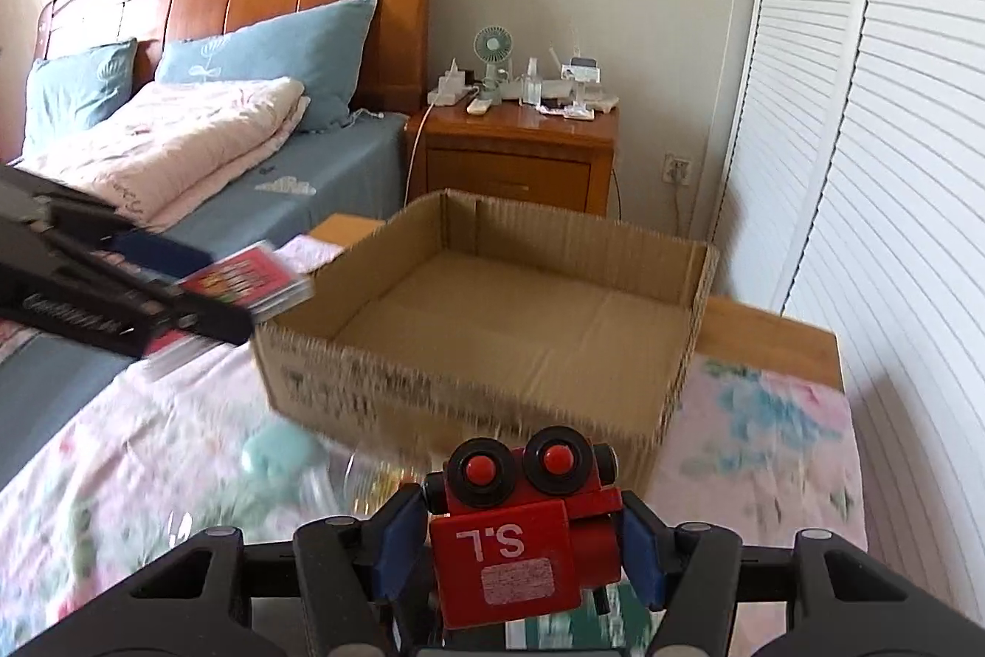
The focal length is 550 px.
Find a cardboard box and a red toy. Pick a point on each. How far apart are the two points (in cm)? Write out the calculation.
Cardboard box: at (474, 317), depth: about 39.1 cm
Red toy: at (524, 534), depth: about 10.9 cm
Gap in the image plane: about 7.8 cm
Depth gap = 39.1 - 10.9 = 28.2 cm
Total distance = sqrt(gap in the image plane^2 + depth gap^2) = sqrt(7.8^2 + 28.2^2) = 29.3 cm
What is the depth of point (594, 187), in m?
1.084
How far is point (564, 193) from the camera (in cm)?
110.2
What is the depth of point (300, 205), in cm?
79.2
